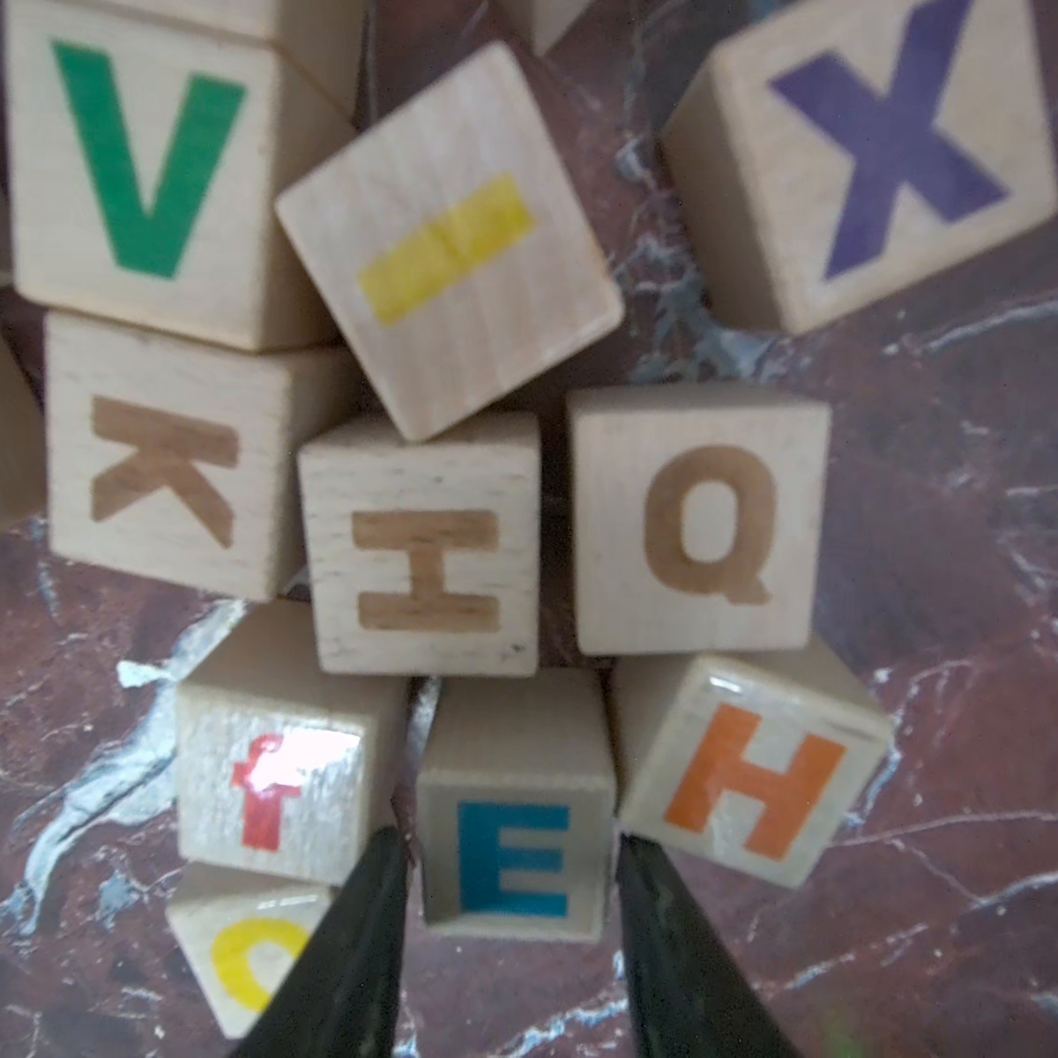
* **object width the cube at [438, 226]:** 29 mm
